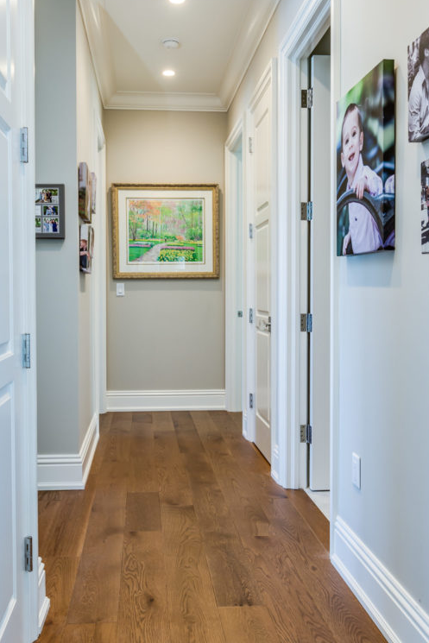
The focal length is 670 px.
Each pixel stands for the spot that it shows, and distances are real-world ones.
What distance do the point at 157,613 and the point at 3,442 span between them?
867mm

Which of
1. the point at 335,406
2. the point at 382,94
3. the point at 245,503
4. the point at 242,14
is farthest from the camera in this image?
the point at 242,14

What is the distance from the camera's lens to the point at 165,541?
9.00ft

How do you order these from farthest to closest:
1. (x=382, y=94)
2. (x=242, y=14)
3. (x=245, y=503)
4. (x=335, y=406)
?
(x=242, y=14)
(x=245, y=503)
(x=335, y=406)
(x=382, y=94)

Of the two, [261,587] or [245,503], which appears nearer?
[261,587]

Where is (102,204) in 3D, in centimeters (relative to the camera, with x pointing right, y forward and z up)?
(-92, 551, 96)

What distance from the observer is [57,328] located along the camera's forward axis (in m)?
3.55

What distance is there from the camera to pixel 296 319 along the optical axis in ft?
11.2

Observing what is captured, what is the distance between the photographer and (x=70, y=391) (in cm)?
358

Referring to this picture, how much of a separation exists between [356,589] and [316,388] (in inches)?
51.8

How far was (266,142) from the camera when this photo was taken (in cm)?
404

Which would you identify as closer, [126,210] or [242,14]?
[242,14]

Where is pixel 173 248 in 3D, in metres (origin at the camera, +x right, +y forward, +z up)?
(-0.37, 5.97, 0.65)

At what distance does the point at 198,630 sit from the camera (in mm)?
2002

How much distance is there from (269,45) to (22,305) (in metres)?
2.71

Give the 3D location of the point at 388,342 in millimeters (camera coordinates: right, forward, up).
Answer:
(522, 2013, -63)

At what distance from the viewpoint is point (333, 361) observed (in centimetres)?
254

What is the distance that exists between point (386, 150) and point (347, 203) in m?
0.38

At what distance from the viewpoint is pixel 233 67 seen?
499 cm

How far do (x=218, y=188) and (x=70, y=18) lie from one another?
2.61m

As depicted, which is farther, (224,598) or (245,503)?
(245,503)

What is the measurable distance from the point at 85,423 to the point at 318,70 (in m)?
2.35

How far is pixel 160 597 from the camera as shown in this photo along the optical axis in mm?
2221
